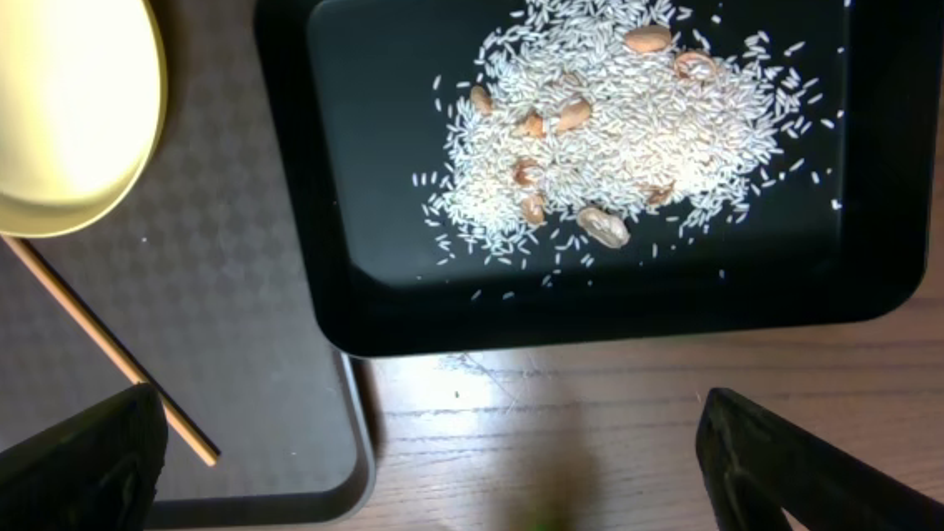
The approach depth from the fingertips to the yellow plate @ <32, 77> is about 0.233 meters.
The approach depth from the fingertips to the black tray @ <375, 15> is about 0.214 meters.
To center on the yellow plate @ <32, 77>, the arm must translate left.
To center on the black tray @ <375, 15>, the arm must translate left.
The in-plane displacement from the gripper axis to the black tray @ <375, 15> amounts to 0.026 meters left and 0.059 meters up.
